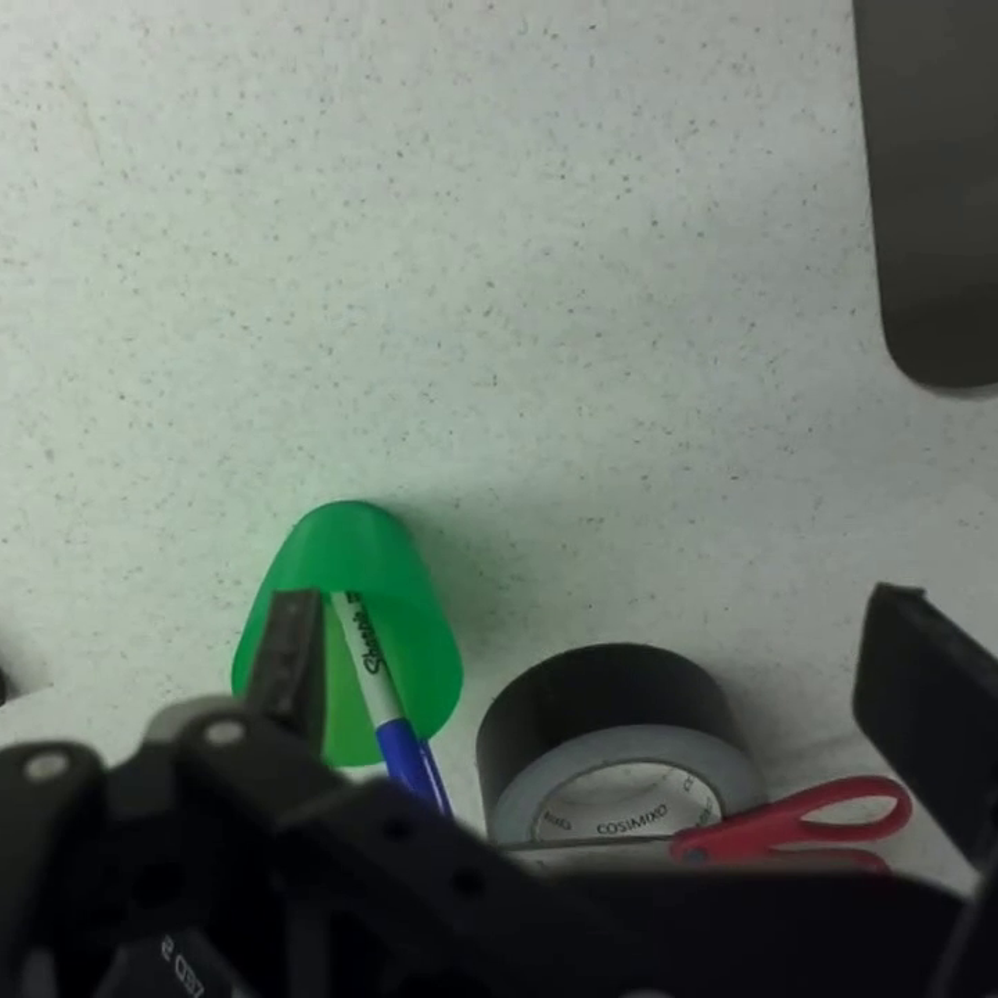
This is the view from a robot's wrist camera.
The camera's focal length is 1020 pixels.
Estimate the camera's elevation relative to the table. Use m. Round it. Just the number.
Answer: 0.35
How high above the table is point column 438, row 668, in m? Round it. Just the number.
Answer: 0.07
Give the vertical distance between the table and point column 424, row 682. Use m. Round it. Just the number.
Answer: 0.07
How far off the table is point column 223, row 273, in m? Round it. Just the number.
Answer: 0.00
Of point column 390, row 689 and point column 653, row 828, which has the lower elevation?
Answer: point column 653, row 828
